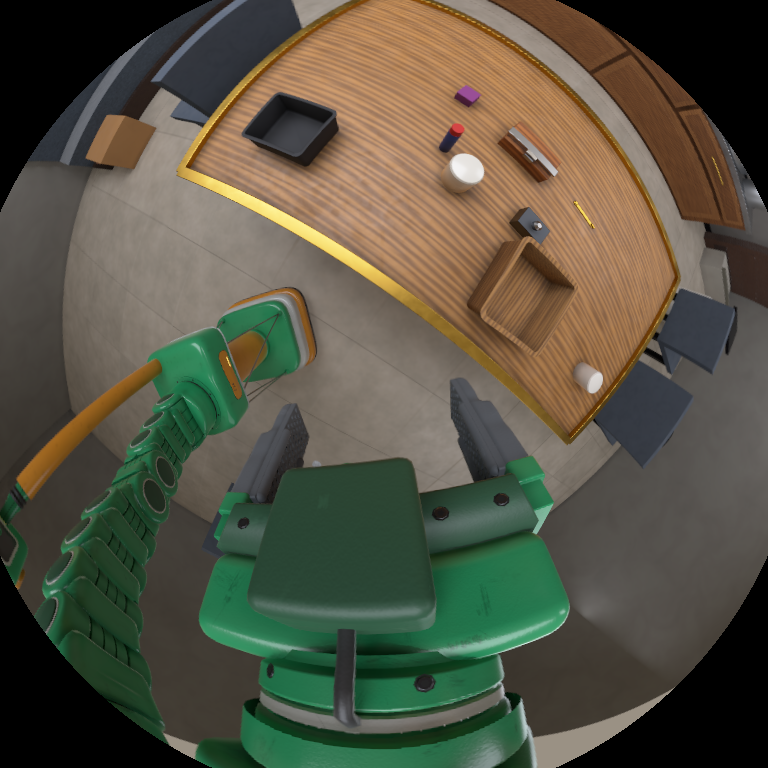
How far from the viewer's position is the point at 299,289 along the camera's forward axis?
129.2 centimetres

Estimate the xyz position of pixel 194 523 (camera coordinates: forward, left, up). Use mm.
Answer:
(2239, 2407, -1772)

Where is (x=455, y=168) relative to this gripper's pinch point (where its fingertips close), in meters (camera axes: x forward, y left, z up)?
(0.231, -0.158, 0.477)

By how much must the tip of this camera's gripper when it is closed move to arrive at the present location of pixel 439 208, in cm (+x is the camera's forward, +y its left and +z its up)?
(35.3, -14.2, 44.8)

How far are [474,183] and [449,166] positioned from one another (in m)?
0.066

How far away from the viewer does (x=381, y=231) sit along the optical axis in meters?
0.537

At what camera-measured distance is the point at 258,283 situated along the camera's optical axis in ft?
4.119

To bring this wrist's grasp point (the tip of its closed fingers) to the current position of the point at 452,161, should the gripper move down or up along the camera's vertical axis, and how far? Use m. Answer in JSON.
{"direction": "up", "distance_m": 0.492}

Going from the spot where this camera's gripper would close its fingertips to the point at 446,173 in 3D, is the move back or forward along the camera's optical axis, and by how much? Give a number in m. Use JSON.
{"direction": "forward", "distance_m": 0.265}

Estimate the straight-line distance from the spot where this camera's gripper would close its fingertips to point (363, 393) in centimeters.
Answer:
145.3

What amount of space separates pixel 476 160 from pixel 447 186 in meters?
0.106

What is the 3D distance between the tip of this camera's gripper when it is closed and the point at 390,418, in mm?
1558

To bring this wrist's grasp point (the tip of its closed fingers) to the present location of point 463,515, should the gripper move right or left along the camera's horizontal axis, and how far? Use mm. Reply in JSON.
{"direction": "right", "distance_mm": 27}

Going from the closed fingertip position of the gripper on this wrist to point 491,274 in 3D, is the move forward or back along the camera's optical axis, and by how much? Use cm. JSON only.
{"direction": "forward", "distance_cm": 38.6}

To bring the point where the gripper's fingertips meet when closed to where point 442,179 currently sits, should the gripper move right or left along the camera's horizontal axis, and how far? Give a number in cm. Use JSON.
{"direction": "right", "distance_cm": 14.7}

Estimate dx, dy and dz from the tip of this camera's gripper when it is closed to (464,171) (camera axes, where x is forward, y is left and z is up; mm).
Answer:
(234, -179, 473)

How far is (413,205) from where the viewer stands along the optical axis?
0.507m

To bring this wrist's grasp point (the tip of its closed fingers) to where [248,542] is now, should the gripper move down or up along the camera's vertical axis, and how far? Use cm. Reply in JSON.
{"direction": "down", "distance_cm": 3.0}

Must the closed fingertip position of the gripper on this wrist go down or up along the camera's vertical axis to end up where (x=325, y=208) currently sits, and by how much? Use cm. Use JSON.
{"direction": "up", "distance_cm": 44.2}

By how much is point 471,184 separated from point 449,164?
0.066 metres
